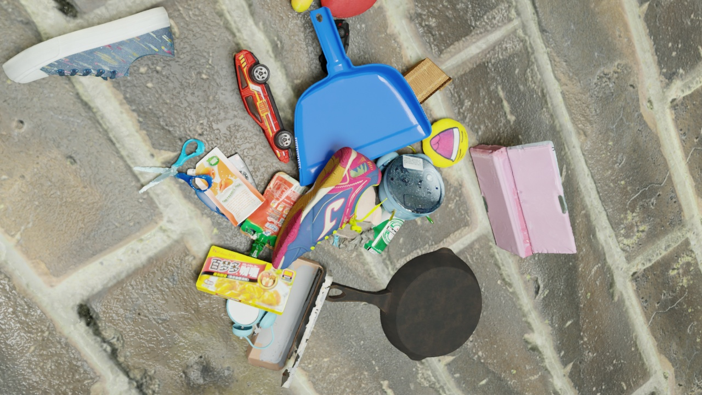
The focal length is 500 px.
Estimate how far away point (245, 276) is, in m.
0.840
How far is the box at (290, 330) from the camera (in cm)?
90.9
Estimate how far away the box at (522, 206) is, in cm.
96.7
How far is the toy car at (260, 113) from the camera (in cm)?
81.9
